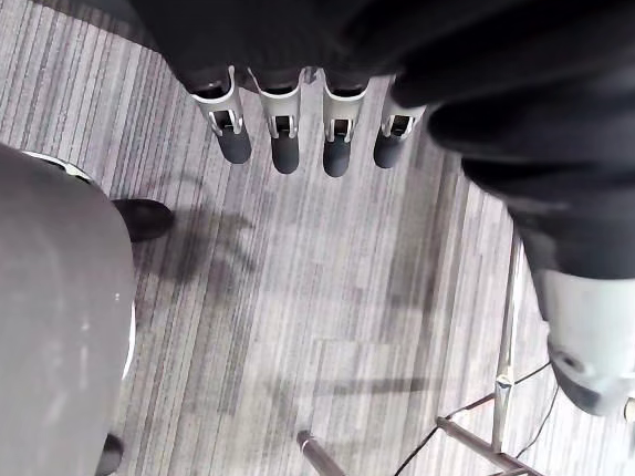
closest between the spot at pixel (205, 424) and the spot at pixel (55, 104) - the spot at pixel (55, 104)
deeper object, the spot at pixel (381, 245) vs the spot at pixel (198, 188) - the spot at pixel (381, 245)
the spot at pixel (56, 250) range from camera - 12.3 centimeters
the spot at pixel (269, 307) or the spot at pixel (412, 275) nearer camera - the spot at pixel (269, 307)
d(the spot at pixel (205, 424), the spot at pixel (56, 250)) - 60.0 centimeters
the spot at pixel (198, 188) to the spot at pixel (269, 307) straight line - 25.9 centimeters
